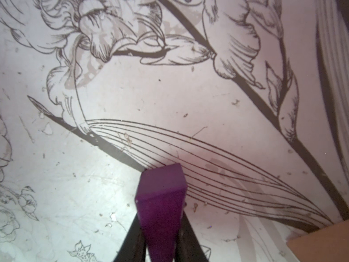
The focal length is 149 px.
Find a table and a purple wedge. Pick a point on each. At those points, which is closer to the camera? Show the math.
Table: at (112, 114), depth: about 9.6 cm
Purple wedge: at (161, 197), depth: about 6.9 cm
Depths: 6.9 < 9.6
Closer: purple wedge
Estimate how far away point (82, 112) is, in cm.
9.7
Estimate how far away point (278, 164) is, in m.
0.093
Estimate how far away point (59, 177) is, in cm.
10.4
